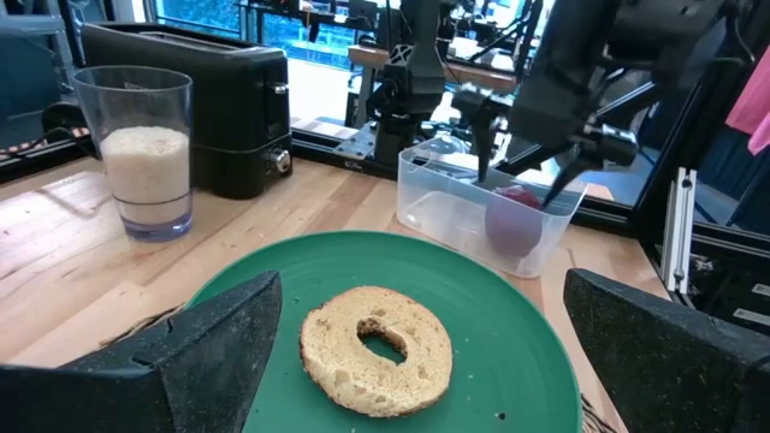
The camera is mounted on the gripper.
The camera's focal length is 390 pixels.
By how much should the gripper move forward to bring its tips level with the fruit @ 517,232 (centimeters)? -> About 27.1 centimetres.
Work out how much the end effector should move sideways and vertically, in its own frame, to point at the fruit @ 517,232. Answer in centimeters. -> The gripper should go 11.9 centimetres right and 9.0 centimetres down.
